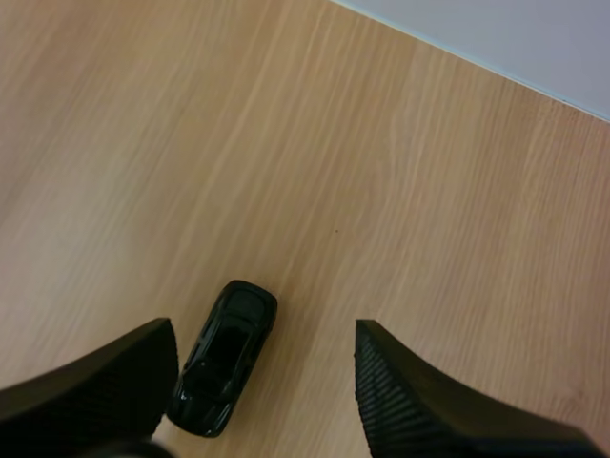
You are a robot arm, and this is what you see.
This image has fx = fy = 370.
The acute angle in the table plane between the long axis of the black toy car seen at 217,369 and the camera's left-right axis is 64°.
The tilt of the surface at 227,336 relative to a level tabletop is 1°.
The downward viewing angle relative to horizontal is 78°.
